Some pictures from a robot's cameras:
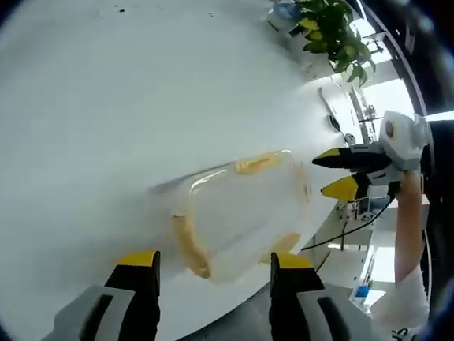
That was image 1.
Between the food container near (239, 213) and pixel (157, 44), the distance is 29.8 centimeters.
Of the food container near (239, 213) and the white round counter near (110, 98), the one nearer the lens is the white round counter.
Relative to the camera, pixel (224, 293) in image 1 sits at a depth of 20.9 centimeters.
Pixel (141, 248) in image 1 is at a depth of 15.7 centimeters.
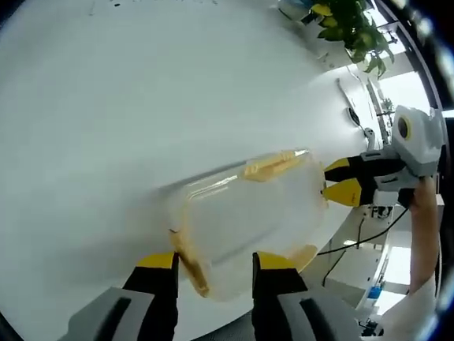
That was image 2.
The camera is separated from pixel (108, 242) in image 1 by 13.7 centimeters.
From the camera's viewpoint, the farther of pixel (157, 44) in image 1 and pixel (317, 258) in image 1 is pixel (317, 258) in image 1.
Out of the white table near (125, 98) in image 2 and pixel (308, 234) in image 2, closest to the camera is the white table near (125, 98) in image 2.
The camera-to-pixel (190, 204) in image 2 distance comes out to 17.8 centimeters.
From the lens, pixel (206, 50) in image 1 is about 24.6 centimeters away.
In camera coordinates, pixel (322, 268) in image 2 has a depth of 169.7 centimeters.
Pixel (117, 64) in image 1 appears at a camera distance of 15.7 centimeters.
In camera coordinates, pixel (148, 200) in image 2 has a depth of 15.7 centimeters.
